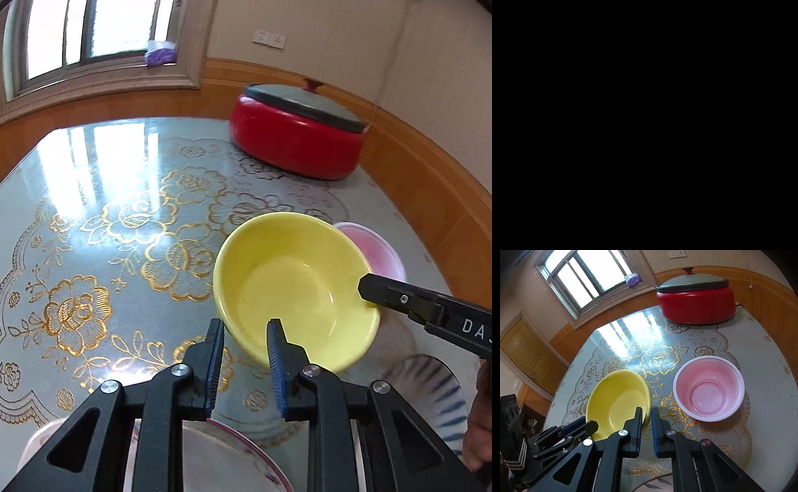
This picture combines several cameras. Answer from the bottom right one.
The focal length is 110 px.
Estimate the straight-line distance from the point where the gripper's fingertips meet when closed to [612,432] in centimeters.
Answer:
7.7

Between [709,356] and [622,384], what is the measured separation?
0.161 metres

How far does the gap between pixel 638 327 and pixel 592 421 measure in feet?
1.477

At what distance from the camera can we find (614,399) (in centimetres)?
19.3

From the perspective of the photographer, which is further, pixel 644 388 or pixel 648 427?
pixel 648 427

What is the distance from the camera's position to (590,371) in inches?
16.92

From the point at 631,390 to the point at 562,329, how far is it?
85.34 inches

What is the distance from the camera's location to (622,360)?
1.224 ft

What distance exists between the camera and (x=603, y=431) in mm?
159

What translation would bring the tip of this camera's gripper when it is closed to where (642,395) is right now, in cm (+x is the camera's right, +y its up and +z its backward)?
(-0.6, 1.4, -3.5)

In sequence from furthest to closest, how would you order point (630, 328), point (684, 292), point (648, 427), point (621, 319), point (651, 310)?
point (621, 319) > point (651, 310) > point (630, 328) > point (684, 292) > point (648, 427)

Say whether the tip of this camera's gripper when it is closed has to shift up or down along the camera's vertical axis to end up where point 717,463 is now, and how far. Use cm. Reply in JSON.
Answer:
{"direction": "down", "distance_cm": 1.7}

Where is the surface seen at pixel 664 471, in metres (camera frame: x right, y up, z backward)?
(0.031, -0.158, -0.152)

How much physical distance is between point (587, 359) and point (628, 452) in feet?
1.784

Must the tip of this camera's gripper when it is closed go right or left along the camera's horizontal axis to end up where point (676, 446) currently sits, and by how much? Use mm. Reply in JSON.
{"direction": "right", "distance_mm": 19}

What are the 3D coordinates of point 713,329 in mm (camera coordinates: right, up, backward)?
(213, 160, -293)

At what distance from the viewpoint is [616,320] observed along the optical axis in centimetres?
69.1

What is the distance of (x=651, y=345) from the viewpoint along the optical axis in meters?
0.362

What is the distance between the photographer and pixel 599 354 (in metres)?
0.479

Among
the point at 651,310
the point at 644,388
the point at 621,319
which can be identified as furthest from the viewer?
the point at 621,319

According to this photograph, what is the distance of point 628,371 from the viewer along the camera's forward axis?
165 mm

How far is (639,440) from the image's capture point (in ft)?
0.244

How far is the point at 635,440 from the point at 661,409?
0.158m

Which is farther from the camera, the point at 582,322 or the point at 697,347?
the point at 582,322

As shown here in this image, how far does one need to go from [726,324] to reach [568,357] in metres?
2.769

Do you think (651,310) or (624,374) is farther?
(651,310)

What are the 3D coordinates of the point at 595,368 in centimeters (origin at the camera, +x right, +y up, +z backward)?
(-20.4, 4.7, -42.6)
